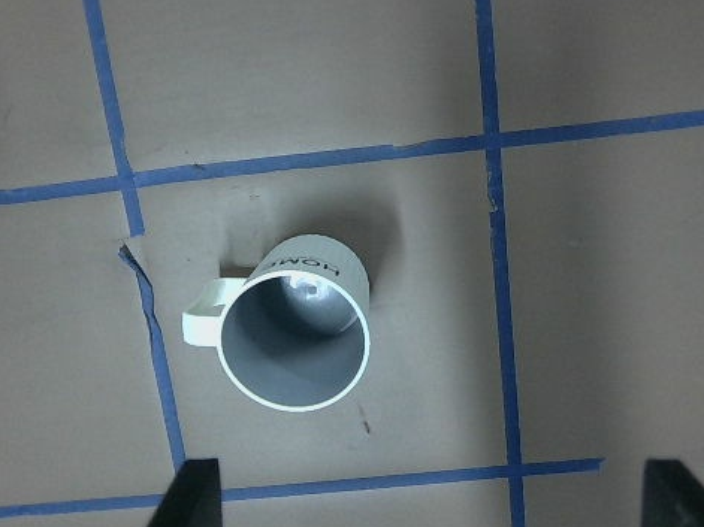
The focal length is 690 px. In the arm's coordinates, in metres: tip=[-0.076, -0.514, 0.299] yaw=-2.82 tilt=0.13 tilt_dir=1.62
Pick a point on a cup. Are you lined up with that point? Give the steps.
Cup: at (293, 336)
Spot straight below the gripper: (407, 211)
Error right in the picture ≈ -0.077 m
Error up in the picture ≈ -0.083 m
Picture right, in the arm's axes = (cos(yaw), sin(yaw)) = (cos(-2.82), sin(-2.82)) = (-0.949, -0.316)
Picture up, in the arm's axes = (-sin(yaw), cos(yaw)) = (0.316, -0.949)
Move = error right × picture right + error up × picture up = -0.077 × (-0.949, -0.316) + (-0.083) × (0.316, -0.949) = (0.047, 0.103) m
New position = tip + move = (-0.076, -0.514) + (0.047, 0.103) = (-0.029, -0.411) m
Length of the move = √(0.047² + 0.103²) = 0.113 m
Lined up (within 0.02 m)? 0.113 ≥ 0.02, so no
